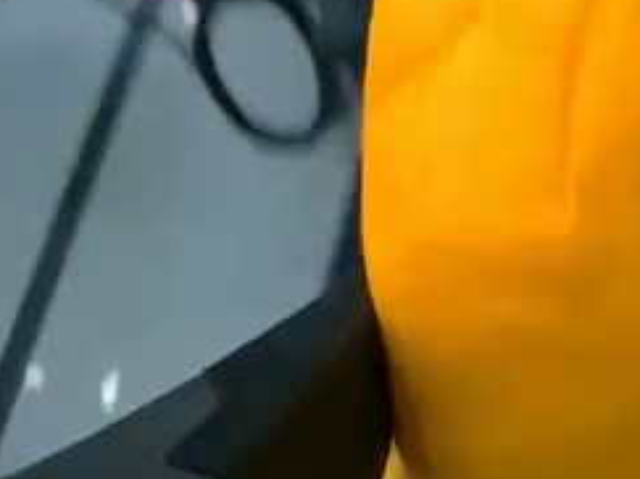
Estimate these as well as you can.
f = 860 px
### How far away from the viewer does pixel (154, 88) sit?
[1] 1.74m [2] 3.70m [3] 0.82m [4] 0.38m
1

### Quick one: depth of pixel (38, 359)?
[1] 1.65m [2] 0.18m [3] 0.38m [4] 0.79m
1

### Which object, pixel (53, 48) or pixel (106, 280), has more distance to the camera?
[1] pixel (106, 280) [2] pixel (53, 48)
2

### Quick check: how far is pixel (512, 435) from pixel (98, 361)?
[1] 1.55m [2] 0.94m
1

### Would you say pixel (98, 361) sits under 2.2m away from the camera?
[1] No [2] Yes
2

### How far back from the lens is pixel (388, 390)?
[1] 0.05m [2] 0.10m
2

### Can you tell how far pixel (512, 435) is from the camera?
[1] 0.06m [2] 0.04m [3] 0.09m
3

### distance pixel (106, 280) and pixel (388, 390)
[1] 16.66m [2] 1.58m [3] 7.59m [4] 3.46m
2

